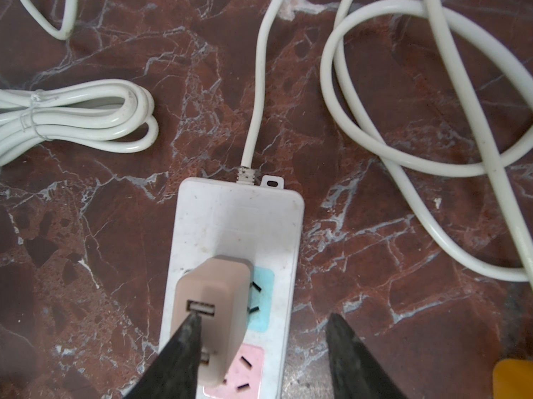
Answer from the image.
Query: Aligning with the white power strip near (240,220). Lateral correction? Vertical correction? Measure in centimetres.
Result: 1.1 to the left / 0.6 up
